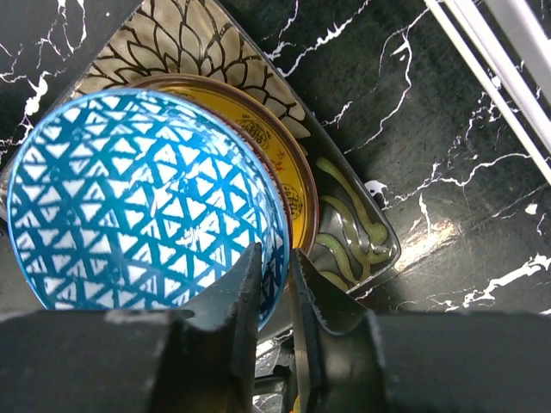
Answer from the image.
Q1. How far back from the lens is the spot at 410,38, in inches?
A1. 6.7

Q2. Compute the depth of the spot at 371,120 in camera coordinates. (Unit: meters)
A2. 0.189

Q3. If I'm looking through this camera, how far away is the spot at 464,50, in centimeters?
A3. 16.9

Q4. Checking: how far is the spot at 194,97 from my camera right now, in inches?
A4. 7.0

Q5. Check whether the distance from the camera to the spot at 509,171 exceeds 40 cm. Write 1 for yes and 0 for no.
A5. 0

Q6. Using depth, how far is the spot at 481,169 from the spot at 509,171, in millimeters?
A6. 15

